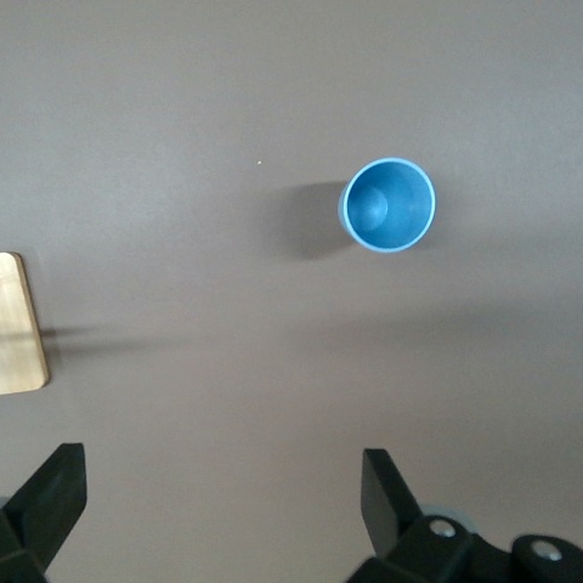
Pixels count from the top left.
Input: Need the left-right offset of the light-blue cup at (389,199) wrt the fingertips. Roughly is fine.
Output: right 15 cm
Input: how much up/down does the arm need to go, in the gripper frame, to face the light-blue cup at (389,199) straight on
Roughly is fine.
Output: up 13 cm
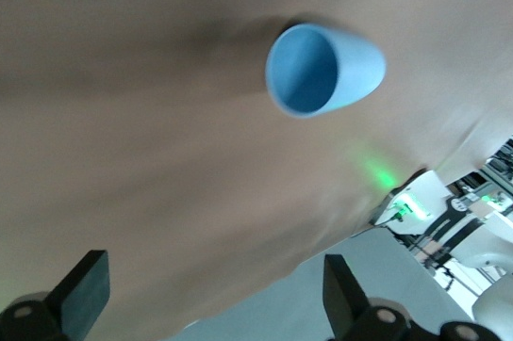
Input: Need the left-right offset of the light-blue cup at (322,70) wrt the fingertips. Roughly is fine.
Output: right 9 cm
Input: how much up/down does the arm need to go, in the gripper frame, to face the light-blue cup at (322,70) straight on
Roughly is fine.
Output: up 11 cm
